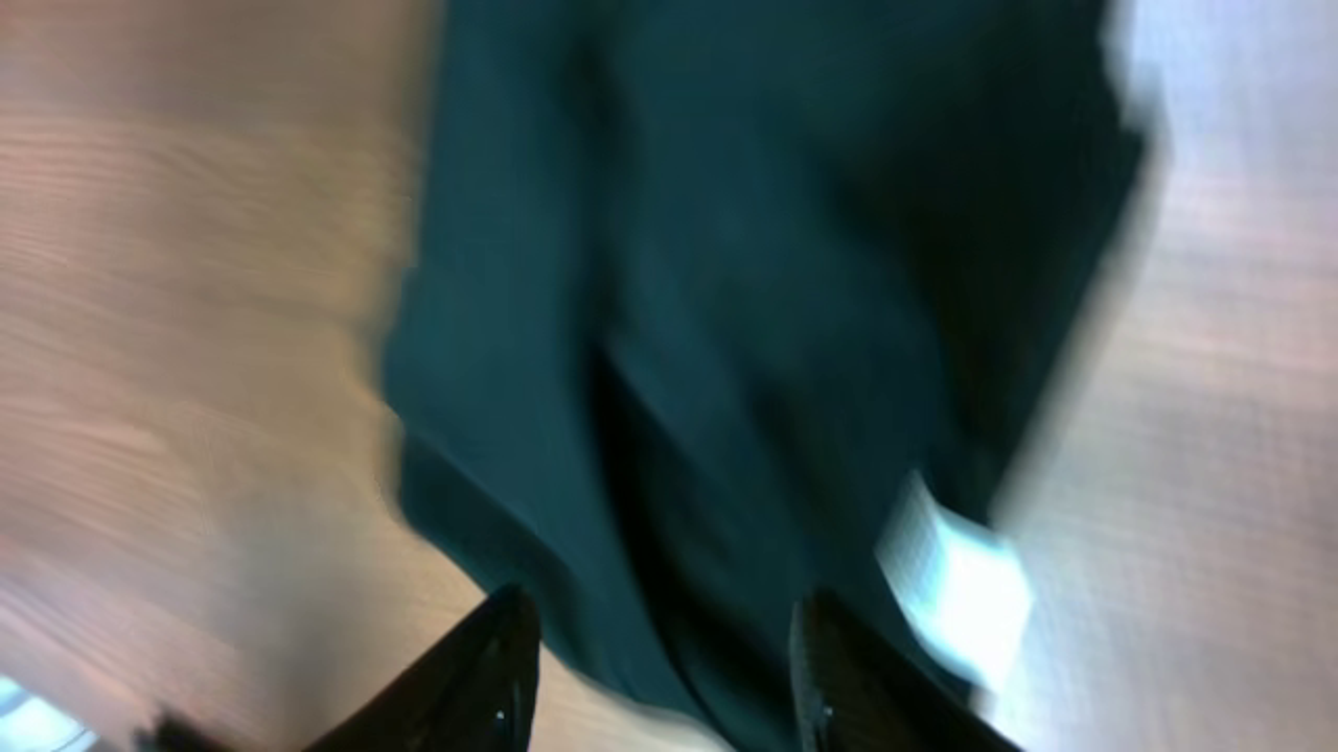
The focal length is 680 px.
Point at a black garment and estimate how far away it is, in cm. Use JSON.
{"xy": [774, 197], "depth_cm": 19.4}
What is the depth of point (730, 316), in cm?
20.8
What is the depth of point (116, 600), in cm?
43.5
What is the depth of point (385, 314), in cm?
27.8
